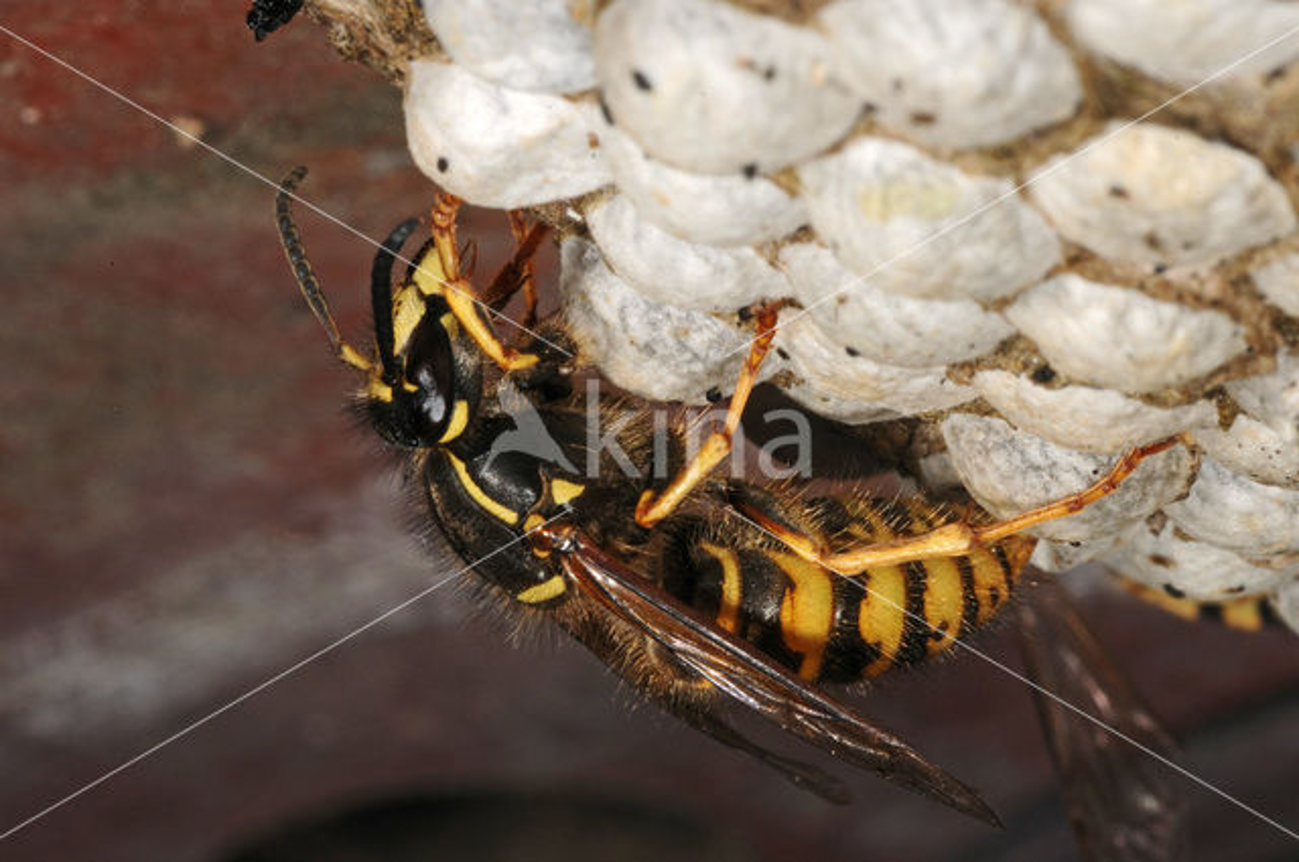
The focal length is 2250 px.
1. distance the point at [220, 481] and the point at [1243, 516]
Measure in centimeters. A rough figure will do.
3cm.
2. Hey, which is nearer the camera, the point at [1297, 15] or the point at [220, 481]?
The point at [1297, 15].
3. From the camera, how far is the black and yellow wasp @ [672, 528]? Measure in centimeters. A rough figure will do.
5cm.
